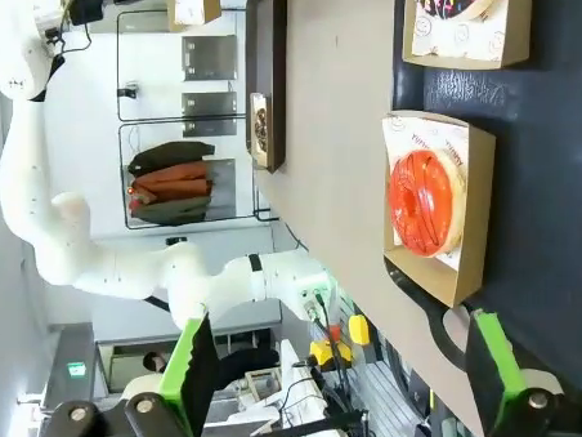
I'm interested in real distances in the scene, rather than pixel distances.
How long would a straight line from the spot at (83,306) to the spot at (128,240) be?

around 0.84 metres

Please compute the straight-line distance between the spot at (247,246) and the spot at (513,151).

around 4.40 metres

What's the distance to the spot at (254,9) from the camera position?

around 1.05 metres

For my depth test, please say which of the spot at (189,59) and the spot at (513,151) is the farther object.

the spot at (189,59)

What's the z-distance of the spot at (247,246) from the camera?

around 4.66 metres

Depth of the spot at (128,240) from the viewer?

around 4.26 metres

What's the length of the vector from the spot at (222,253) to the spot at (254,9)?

around 3.71 metres

